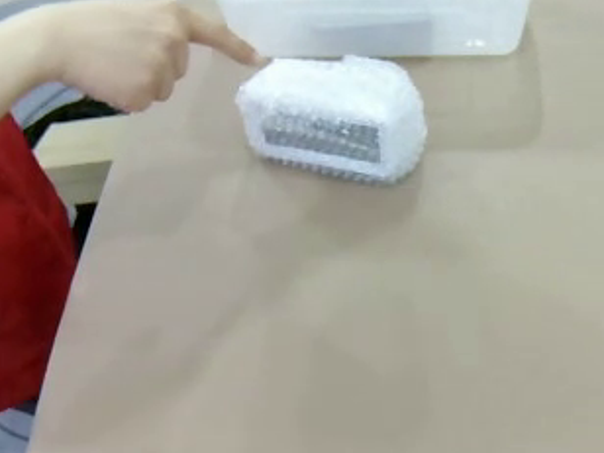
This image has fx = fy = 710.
In this picture, how far from the camera is the point at (114, 342)? Answer in a sentence.
I'd say 0.555m.

Looking at this photo, what's the depth of the point at (438, 120)? Tell me briefly.
Maybe 0.655m.

Estimate how far from the lens the point at (132, 281) is. Tell me briefly.
0.590m, roughly.

